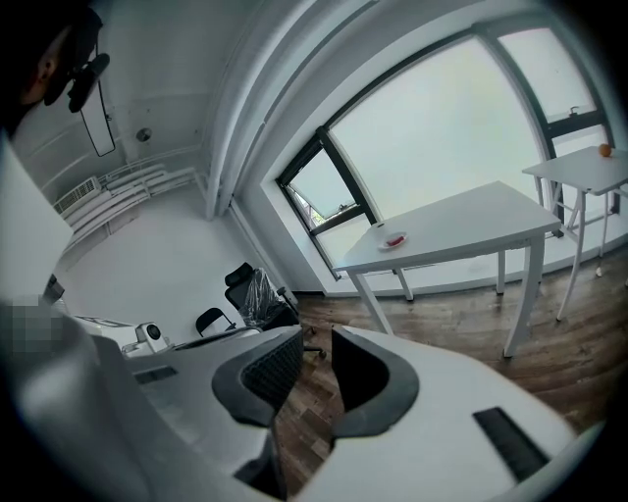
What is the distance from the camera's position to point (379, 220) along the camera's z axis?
1369 millimetres

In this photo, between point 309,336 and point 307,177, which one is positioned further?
point 307,177

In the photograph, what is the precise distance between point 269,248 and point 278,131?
171.7 centimetres

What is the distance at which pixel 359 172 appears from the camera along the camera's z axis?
1.29m

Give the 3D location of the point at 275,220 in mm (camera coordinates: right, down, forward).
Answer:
(-526, -402, 1902)

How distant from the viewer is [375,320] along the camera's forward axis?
819mm

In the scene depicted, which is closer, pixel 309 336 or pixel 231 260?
pixel 309 336

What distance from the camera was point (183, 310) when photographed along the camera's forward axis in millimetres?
1650

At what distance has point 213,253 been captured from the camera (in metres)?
2.09

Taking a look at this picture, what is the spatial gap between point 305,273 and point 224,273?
130.5cm

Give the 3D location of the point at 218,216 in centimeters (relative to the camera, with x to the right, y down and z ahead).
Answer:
(-164.6, -58.5, 223.3)

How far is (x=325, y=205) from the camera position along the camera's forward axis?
1.96m

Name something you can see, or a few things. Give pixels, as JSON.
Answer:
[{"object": "small side table", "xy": [583, 172]}]

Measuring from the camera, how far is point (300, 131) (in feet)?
3.63

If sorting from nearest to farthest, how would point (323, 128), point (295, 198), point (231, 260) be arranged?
point (323, 128) → point (295, 198) → point (231, 260)

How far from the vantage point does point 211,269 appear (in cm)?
202.5

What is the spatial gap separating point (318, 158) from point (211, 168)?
112.4 cm

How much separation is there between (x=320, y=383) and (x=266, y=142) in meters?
2.25
